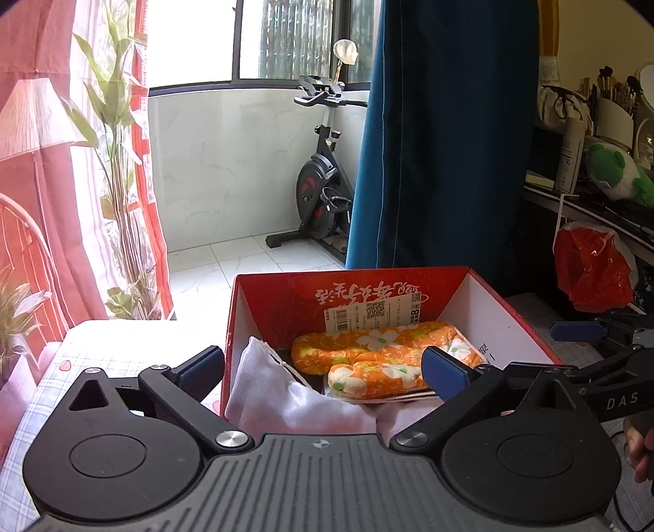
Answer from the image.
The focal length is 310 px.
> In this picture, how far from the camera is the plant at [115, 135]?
53.3 centimeters.
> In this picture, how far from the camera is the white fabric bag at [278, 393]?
20.1 centimeters.
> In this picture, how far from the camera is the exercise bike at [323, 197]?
148.4 centimeters.
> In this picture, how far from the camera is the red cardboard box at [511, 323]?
29.9 centimeters.
